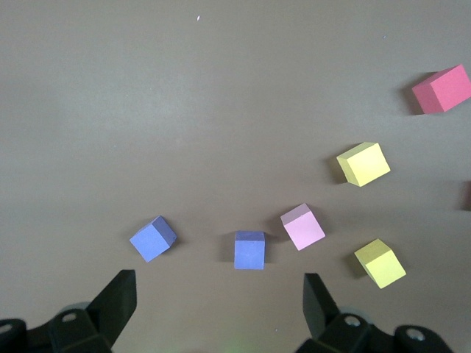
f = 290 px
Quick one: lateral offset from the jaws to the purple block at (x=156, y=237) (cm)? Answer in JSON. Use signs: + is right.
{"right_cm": -15.1}
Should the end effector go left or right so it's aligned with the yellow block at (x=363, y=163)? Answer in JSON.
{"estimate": "right"}
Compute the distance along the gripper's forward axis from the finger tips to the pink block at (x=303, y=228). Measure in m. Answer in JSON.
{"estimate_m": 0.377}
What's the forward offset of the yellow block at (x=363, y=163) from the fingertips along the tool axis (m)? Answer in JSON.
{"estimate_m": 0.368}
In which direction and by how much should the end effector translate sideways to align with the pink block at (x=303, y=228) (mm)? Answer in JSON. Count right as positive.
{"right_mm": 135}
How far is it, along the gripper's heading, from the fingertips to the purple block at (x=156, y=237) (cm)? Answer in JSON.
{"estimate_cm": 39.0}
